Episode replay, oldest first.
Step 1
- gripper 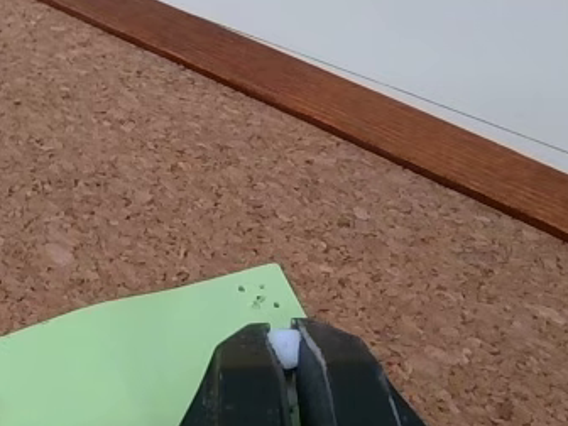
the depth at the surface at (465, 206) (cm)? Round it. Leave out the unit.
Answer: 14
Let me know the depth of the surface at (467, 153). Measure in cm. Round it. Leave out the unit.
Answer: 15
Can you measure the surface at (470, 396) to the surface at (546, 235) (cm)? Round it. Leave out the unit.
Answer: 4
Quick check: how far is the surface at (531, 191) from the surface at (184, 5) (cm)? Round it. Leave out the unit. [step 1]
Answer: 12
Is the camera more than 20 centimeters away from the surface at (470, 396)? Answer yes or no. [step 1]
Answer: no
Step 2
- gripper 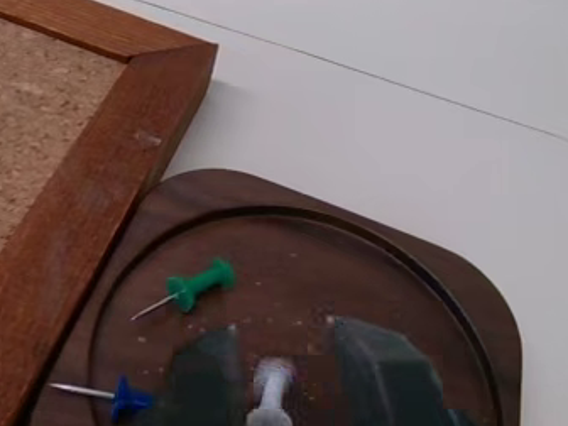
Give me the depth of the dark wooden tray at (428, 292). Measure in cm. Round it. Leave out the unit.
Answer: 15
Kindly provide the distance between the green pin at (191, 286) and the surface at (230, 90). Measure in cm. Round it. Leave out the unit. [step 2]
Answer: 8
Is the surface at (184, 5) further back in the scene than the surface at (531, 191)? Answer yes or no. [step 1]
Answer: yes
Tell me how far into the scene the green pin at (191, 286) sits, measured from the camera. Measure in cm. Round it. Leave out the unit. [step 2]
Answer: 13
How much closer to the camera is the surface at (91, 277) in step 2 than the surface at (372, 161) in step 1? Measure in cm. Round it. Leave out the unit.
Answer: 2
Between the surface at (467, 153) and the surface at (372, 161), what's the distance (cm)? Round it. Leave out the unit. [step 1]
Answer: 2
